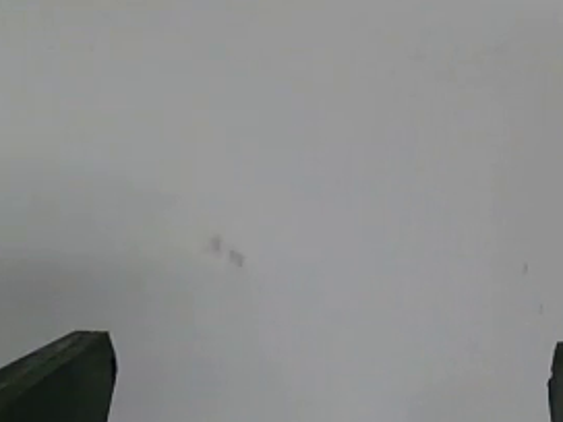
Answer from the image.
(1) At what distance from the camera does pixel column 259, row 11 appear in inches? Digits only.
Solution: 17.7
(2) what depth is pixel column 367, row 249 at
I need it in inches. Digits only.
Solution: 19.3
(3) i need the depth for pixel column 7, row 259
I need it in inches. Digits only.
Solution: 14.2
(4) Pixel column 406, row 385 vs pixel column 203, row 214: how much deeper into the scene is the first in inches? Digits only.
Solution: 3.3
(5) If you measured straight from pixel column 7, row 259 to pixel column 253, row 195 with a ruler, what would you get in inches? Digits only.
Solution: 5.3
(6) Find the distance between pixel column 253, row 195 and the camera. I need it in inches. Digits only.
Solution: 17.4
(7) Give me the range from the camera to pixel column 208, row 197. I need it in inches. Digits only.
Solution: 16.7
